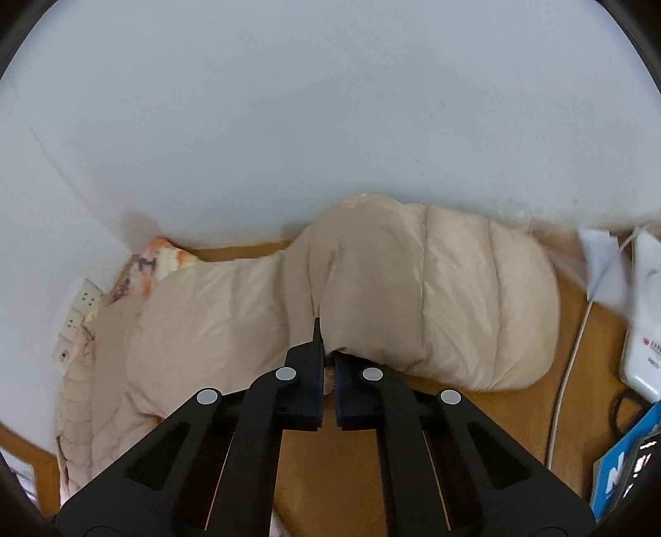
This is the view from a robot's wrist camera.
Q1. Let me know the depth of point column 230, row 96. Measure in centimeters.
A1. 15.1 cm

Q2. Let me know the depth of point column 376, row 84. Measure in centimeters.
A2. 12.7 cm

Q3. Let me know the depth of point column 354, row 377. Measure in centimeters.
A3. 8.0 cm

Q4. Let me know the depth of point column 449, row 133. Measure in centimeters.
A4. 13.8 cm

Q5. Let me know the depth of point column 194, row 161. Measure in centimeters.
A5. 21.5 cm

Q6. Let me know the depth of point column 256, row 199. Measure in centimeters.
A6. 23.9 cm

